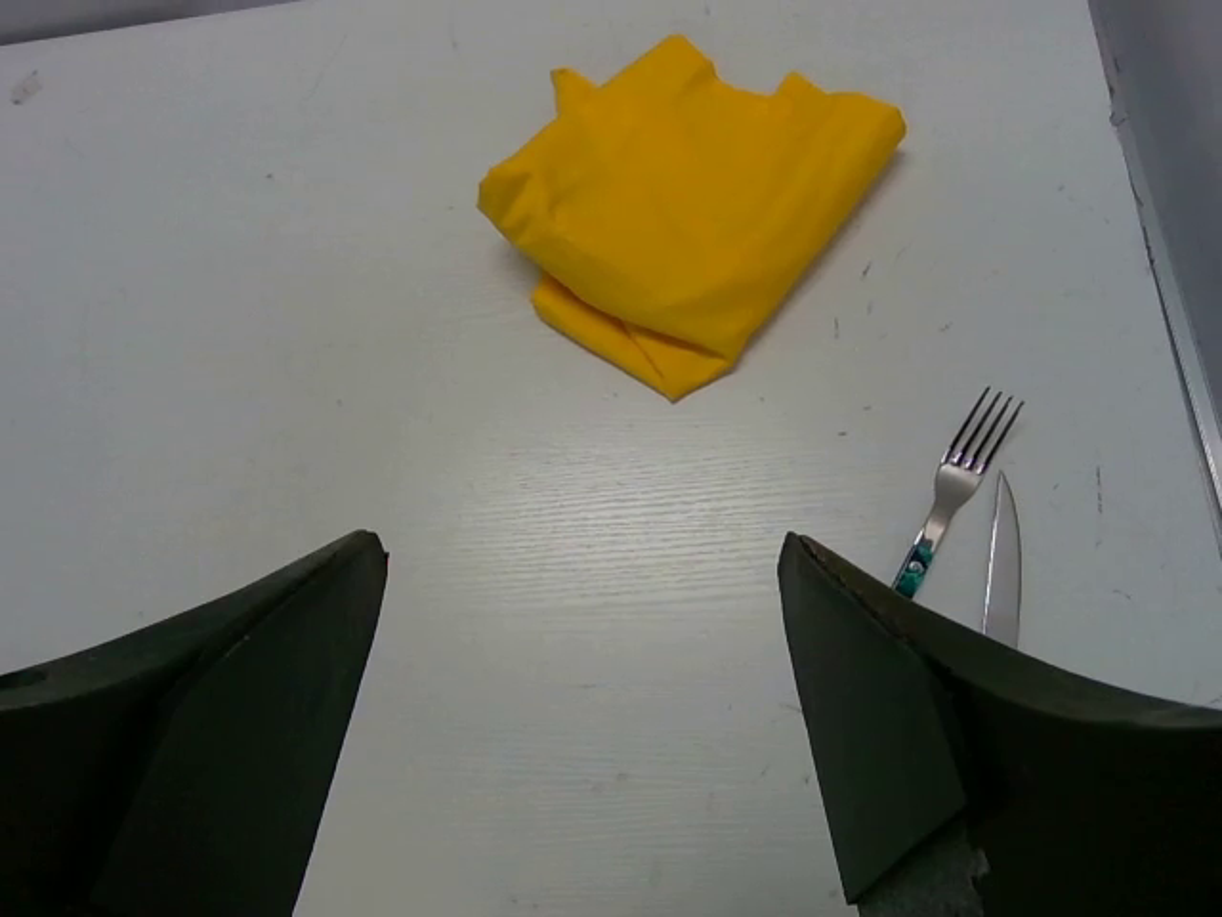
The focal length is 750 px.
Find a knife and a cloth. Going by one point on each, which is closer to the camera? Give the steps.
Knife: pixel (1003, 591), depth ≈ 40.9 cm
Cloth: pixel (676, 199), depth ≈ 46.2 cm
Depths: 40.9 < 46.2
Closer: knife
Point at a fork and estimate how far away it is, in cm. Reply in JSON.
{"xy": [969, 457], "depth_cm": 42.9}
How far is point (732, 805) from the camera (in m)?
0.402
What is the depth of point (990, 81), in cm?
49.1
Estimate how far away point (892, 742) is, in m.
0.092
